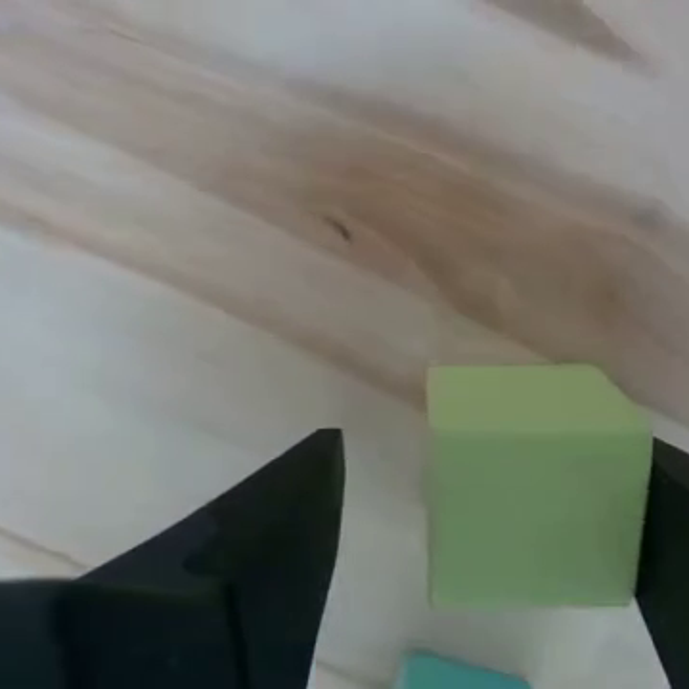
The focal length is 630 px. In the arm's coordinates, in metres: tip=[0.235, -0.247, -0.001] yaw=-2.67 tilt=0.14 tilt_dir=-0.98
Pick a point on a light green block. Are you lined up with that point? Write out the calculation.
Light green block: pixel (542, 433)
Spot straight below the gripper: (477, 454)
Gap right in the image ~ 0.006 m
Gap up in the image ~ 0.014 m
Image right, in the arm's axes = (cos(yaw), sin(yaw)) = (cos(-2.67), sin(-2.67)) = (-0.891, -0.454)
Image up, in the arm's axes = (-sin(yaw), cos(yaw)) = (0.454, -0.891)
Move = gap right * image right + gap up * image up = 0.006 * (-0.891, -0.454) + 0.014 * (0.454, -0.891) = (0.001, -0.015) m
Goal = tip + move = (0.235, -0.247) + (0.001, -0.015) = (0.236, -0.262) m
Length of the move = sqrt(0.001**2 + (-0.015)**2) = 0.015 m
Lined up (within 0.02 m)? 0.015 < 0.02, so yes
